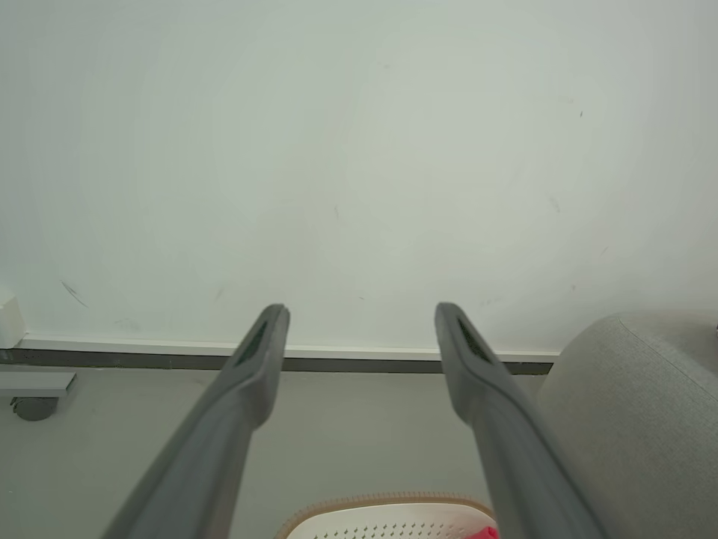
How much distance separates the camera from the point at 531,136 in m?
0.654

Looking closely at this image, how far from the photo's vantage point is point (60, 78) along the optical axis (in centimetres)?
51.1

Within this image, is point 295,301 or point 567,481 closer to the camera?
point 567,481

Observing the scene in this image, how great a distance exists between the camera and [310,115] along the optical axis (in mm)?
586

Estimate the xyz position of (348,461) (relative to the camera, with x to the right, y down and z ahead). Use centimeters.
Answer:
(-1.9, 34.5, 63.5)

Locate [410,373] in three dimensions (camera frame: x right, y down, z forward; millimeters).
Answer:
(125, 250, 867)

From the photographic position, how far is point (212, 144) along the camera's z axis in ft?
1.911

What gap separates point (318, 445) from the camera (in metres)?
0.654

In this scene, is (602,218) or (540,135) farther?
(602,218)

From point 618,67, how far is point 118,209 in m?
0.880

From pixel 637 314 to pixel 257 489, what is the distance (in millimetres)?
675

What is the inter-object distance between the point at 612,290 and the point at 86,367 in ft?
3.821

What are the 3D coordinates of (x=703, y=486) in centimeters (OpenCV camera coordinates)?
(39.4, 24.7, 38.8)

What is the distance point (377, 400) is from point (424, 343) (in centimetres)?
16.8

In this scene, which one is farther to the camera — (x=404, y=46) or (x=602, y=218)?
(x=602, y=218)

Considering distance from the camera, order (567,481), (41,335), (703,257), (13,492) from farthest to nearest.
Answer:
(703,257) > (41,335) > (13,492) > (567,481)

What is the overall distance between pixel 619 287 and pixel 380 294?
571 millimetres

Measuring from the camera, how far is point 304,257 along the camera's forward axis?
2.270 ft

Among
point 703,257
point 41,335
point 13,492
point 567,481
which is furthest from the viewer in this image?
point 703,257

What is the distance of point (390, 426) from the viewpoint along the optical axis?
0.721 m

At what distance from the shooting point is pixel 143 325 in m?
0.703

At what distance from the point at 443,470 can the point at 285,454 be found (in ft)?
0.950

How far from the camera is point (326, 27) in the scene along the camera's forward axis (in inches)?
21.18
